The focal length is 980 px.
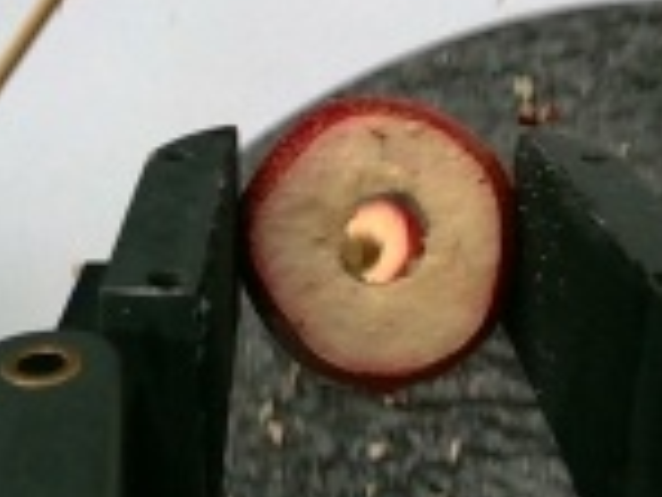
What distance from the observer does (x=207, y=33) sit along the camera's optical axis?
1.134 ft

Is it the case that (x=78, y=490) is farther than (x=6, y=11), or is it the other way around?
(x=6, y=11)

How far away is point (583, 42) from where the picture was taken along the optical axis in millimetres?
211

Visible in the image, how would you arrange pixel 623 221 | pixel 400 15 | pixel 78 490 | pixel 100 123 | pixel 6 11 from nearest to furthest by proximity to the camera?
pixel 78 490, pixel 623 221, pixel 400 15, pixel 100 123, pixel 6 11

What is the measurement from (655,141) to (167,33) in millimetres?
220

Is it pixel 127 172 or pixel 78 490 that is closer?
pixel 78 490

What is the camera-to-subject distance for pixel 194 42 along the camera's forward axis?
34.7 cm

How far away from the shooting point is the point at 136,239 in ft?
0.273

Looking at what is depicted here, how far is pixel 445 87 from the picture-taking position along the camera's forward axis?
0.740 feet

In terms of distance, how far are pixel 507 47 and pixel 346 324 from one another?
0.141 meters

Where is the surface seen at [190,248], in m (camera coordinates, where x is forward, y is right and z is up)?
(0.081, -0.012, 0.000)

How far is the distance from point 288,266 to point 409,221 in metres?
0.013

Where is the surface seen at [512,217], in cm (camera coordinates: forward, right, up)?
(10.0, 1.8, 0.3)

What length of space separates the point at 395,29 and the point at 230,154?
192 mm

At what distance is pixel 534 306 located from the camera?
0.098 metres

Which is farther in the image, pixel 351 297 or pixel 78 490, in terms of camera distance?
pixel 351 297

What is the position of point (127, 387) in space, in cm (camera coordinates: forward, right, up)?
(7.5, -1.6, -1.0)

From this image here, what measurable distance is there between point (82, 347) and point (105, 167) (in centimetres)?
25.5

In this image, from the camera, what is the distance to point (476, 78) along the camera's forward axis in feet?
0.730

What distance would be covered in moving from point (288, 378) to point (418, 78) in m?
0.077

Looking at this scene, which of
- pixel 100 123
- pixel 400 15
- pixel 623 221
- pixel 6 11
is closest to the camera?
pixel 623 221

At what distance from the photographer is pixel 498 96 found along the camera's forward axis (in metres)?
0.217

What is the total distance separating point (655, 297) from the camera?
0.073 meters
